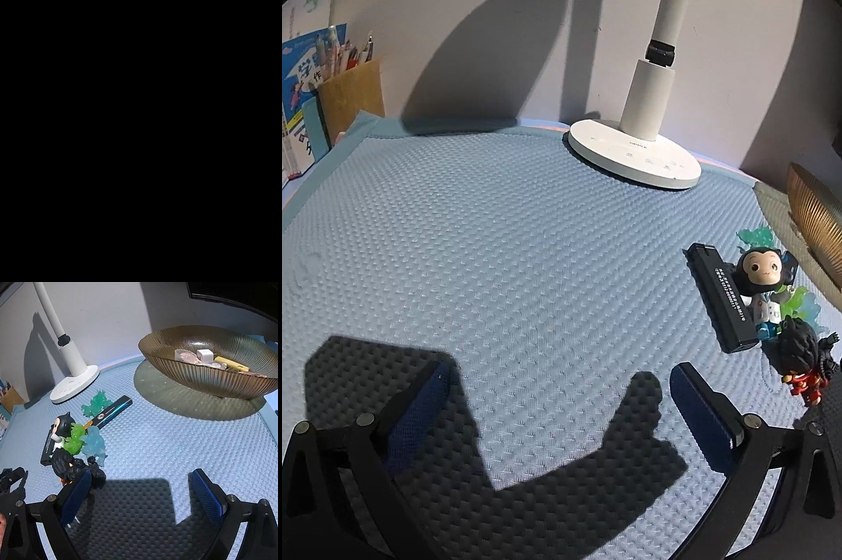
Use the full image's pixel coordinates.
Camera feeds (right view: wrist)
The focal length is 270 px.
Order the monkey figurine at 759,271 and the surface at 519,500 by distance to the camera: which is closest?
I'd say the surface at 519,500.
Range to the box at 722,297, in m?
I'd estimate 0.144 m.
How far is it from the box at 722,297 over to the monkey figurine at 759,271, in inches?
Around 1.5 in.
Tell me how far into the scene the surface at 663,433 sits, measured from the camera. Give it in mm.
The camera is 102 mm from the surface at 663,433.
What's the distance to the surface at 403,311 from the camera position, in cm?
About 12.1 cm.
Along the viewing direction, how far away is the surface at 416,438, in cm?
Somewhere near 7.0 cm.
